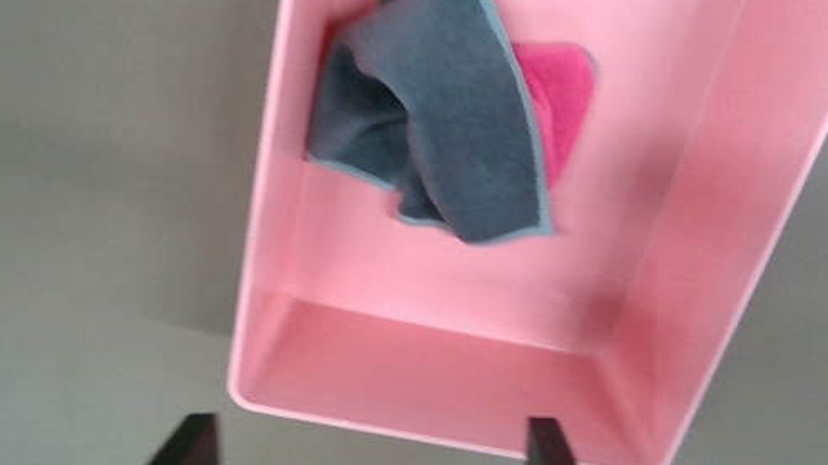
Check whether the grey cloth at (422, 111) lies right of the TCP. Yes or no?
yes
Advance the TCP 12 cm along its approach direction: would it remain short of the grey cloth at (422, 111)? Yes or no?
yes
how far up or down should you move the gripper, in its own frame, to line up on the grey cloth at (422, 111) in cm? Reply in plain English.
Estimate: 8.8 cm up.
